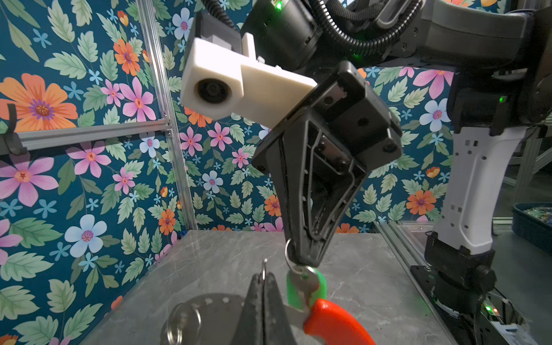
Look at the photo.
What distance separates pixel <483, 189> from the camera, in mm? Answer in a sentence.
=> The range from the camera to pixel <483, 189> is 294 mm.
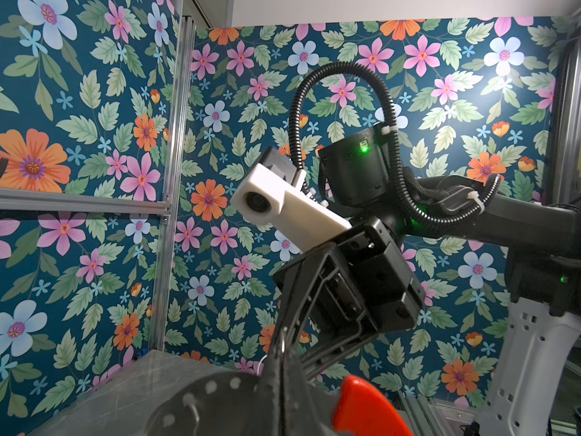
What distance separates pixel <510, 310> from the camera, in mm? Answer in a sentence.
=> The range from the camera to pixel <510, 310> is 374 mm.
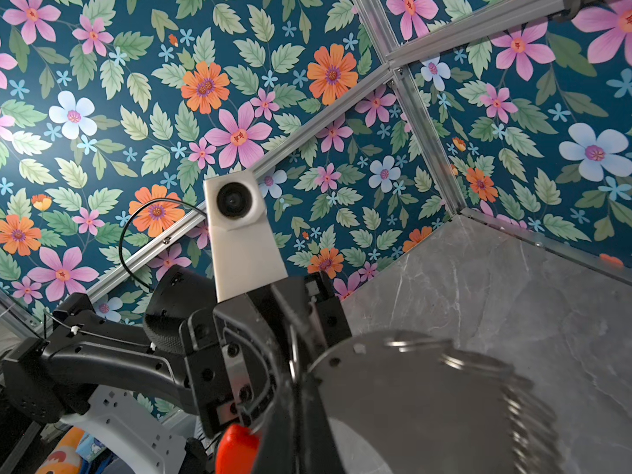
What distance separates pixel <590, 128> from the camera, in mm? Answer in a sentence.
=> The range from the camera to pixel <590, 128> is 414 mm.
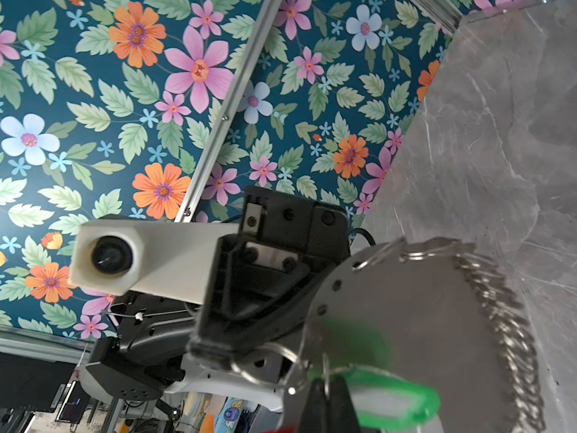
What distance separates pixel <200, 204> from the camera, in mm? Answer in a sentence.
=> The range from the camera to pixel <200, 204> is 761 mm.
